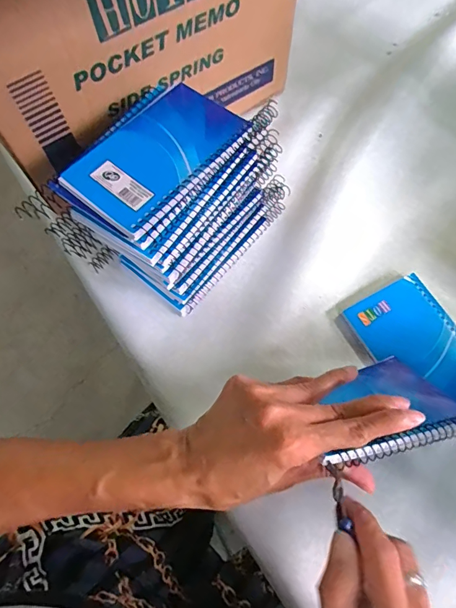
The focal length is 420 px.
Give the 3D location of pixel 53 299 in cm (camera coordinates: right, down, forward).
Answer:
(-57.2, -1.5, 138.2)

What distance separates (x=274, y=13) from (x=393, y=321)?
316mm

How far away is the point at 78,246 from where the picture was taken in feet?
1.246

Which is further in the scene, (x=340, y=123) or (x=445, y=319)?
(x=340, y=123)

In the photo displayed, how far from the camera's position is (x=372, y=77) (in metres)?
0.516

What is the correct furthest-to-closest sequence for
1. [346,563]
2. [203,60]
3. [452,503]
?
[203,60], [452,503], [346,563]

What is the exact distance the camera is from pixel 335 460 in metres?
0.250

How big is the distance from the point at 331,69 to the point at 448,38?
158 mm

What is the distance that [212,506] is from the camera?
10.40 inches

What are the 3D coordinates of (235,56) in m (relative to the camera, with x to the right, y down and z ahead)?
(0.007, -0.247, 0.420)

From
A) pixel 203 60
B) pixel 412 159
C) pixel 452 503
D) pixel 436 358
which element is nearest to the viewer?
pixel 452 503

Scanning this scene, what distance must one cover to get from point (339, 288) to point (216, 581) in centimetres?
37.0

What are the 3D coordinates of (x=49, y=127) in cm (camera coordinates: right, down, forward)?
(-15.3, -15.2, 36.2)

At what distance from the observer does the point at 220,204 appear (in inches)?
13.85

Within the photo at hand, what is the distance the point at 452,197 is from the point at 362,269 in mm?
137

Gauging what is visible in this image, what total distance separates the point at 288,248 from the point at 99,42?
0.235 m

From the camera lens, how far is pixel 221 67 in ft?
1.380

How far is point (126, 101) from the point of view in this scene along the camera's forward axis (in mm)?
384

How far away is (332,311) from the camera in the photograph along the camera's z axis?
15.56 inches

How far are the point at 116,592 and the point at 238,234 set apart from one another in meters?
0.356

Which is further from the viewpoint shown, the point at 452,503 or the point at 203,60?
the point at 203,60

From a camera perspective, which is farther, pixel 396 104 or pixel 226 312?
pixel 396 104

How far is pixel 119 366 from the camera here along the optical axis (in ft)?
4.131
